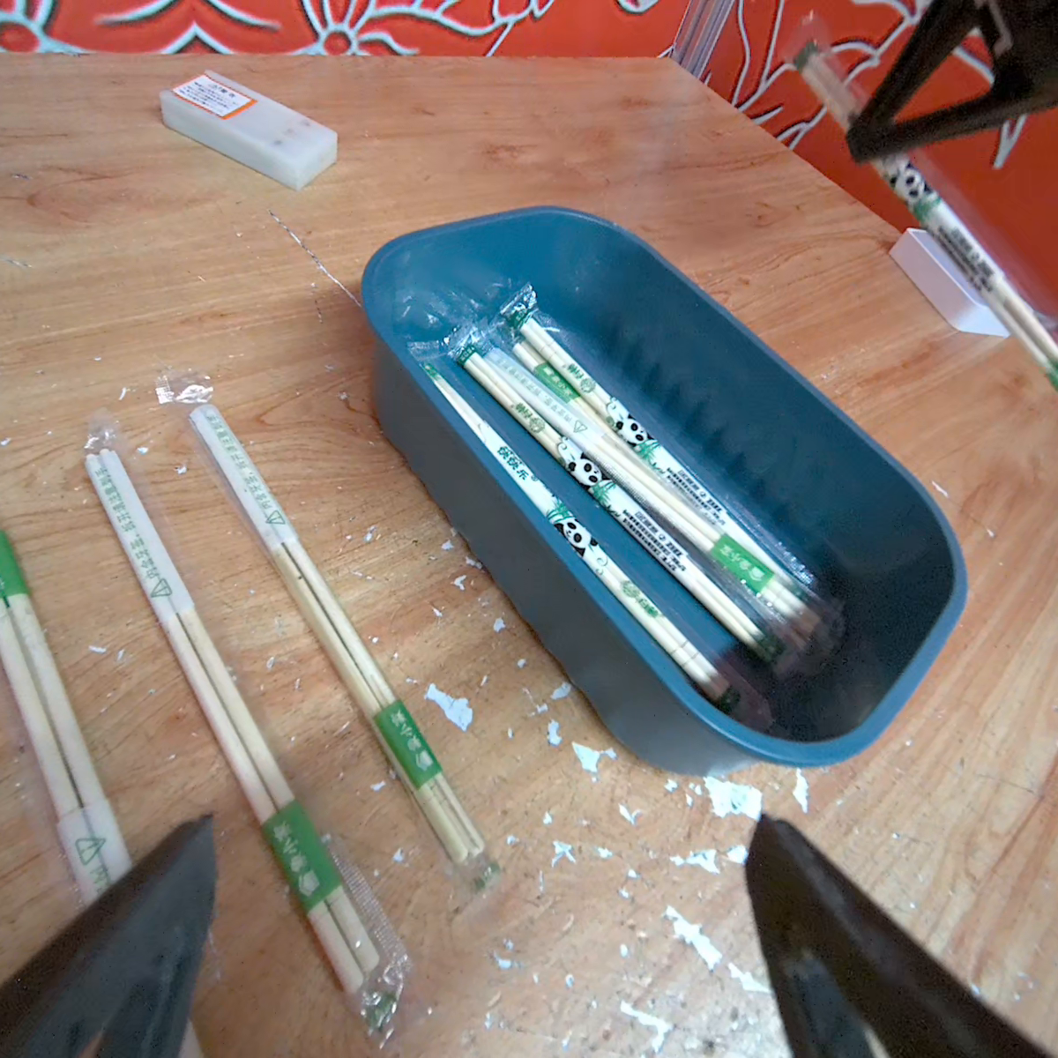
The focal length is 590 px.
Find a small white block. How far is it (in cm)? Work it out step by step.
Position in the image: (212, 108)
Opposite edges: (171, 89), (328, 166)
Size in pixels = sqrt((328 - 171)^2 + (166 - 89)^2) = 175 px
True size: about 10.3 cm
Depth = focal length * true size / size in pixels = 590 * 10.3 / 175 = 34.7 cm
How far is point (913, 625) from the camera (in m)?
0.216
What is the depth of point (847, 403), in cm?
39.0
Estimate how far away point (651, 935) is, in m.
0.190
